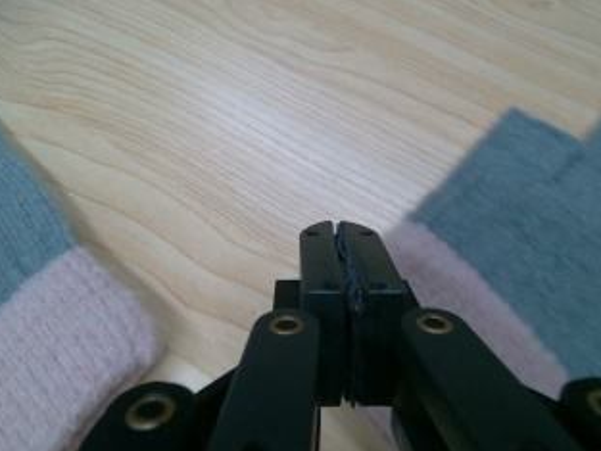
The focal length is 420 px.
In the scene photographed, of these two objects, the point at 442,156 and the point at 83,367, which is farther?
the point at 442,156

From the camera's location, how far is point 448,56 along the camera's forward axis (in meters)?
0.176

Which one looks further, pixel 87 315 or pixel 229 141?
pixel 229 141

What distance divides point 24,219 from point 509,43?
0.205 metres

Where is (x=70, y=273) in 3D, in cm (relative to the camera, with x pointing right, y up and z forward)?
(-7.6, -1.6, 13.6)

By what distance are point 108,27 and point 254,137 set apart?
101 mm

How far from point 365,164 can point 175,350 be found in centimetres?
9.5

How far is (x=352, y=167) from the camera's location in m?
0.159

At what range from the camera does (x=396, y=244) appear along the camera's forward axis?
14.5 centimetres

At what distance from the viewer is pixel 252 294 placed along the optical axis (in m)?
0.143

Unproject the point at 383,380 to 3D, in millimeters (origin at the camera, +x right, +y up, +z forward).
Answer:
(15, -29, 76)

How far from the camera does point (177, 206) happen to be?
15.9cm

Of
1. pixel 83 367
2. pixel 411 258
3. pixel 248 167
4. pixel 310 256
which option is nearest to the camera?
pixel 310 256

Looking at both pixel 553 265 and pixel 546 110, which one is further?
pixel 546 110

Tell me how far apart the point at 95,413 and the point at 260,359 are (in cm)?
8.9

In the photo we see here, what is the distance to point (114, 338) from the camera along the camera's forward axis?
0.405 ft

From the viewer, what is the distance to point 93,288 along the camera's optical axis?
133mm

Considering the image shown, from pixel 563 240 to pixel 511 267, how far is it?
20mm

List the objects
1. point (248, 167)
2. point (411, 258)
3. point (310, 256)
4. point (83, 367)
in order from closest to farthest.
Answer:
point (310, 256)
point (83, 367)
point (411, 258)
point (248, 167)

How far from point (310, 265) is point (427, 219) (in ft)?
0.250

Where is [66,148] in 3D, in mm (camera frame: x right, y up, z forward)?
(-99, 32, 175)

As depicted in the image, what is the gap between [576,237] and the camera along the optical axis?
139 mm

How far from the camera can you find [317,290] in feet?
0.251
